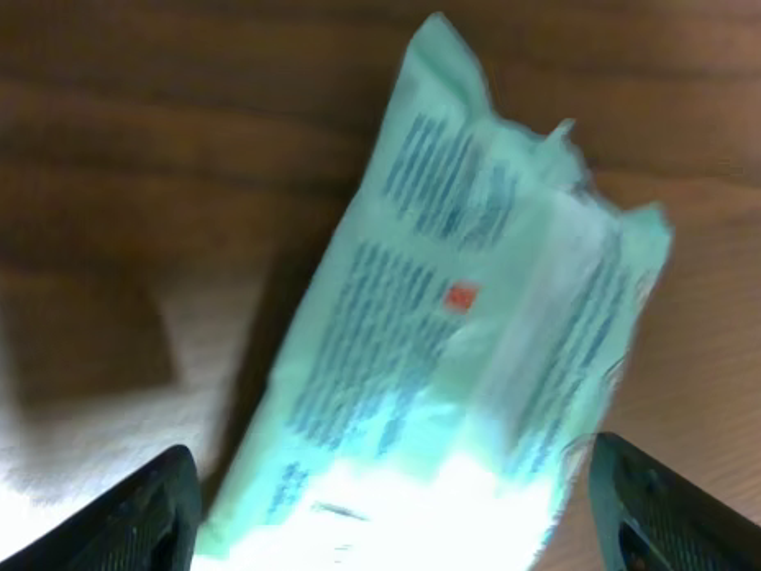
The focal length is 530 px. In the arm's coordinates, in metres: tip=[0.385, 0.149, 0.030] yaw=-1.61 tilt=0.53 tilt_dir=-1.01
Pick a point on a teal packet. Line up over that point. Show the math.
Teal packet: at (446, 371)
Spot straight below the gripper: (354, 460)
Offset right in the picture ≈ 0.018 m
Offset up in the picture ≈ 0.017 m
Picture right, in the arm's axes = (cos(yaw), sin(yaw)) = (cos(-1.61), sin(-1.61)) = (-0.039, -0.999)
Picture up, in the arm's axes = (-sin(yaw), cos(yaw)) = (0.999, -0.039)
Move = offset right × picture right + offset up × picture up = 0.018 × (-0.039, -0.999) + 0.017 × (0.999, -0.039) = (0.016, -0.019) m
New position = tip + move = (0.385, 0.149) + (0.016, -0.019) = (0.401, 0.130) m
Distance to move = √(0.016² + (-0.019)²) = 0.025 m
Already lined up (within 0.02 m)? 0.025 ≥ 0.02, so no
